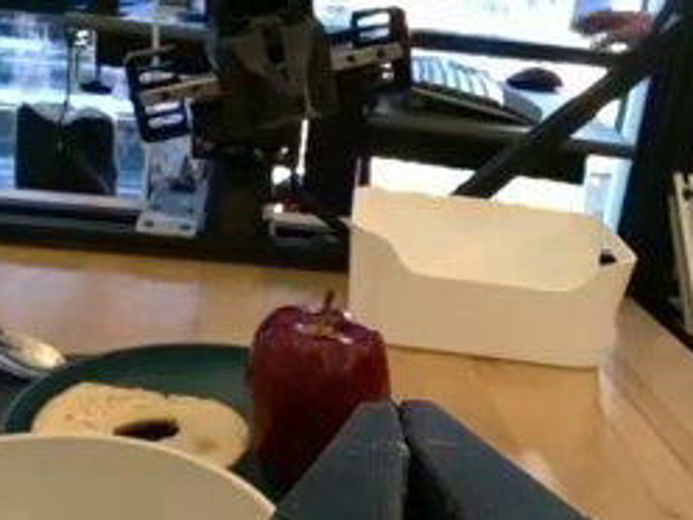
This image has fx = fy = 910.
If I'm looking through this camera, how far away is the spot at x=294, y=199? Answer in a sentence.
The depth of the spot at x=294, y=199 is 822 millimetres.
If I'm looking through this camera, how far away is the spot at x=32, y=102? Answer in a sentence.
The depth of the spot at x=32, y=102 is 3479 millimetres.
If I'm looking through this camera, how far away is the spot at x=367, y=93? Answer in a sentence.
The depth of the spot at x=367, y=93 is 606 millimetres.
If I'm looking through this camera, how far away is the spot at x=40, y=57? Answer in a sentence.
The depth of the spot at x=40, y=57 is 3457 millimetres.
If I'm looking through this camera, how far away is the spot at x=241, y=518? Answer in a sentence.
The depth of the spot at x=241, y=518 is 303 millimetres.
If I'm looking through this camera, how far away is the spot at x=160, y=180? Answer in a sentence.
The depth of the spot at x=160, y=180 is 850 millimetres.
Distance between the spot at x=32, y=102 and the spot at x=241, y=518 please
Answer in a sentence.
A straight line from the spot at x=32, y=102 to the spot at x=241, y=518 would be 3464 millimetres long.
Give the depth of the spot at x=473, y=88 relative to the camera. Answer in a sentence.
The camera's distance to the spot at x=473, y=88 comes out to 1314 millimetres.
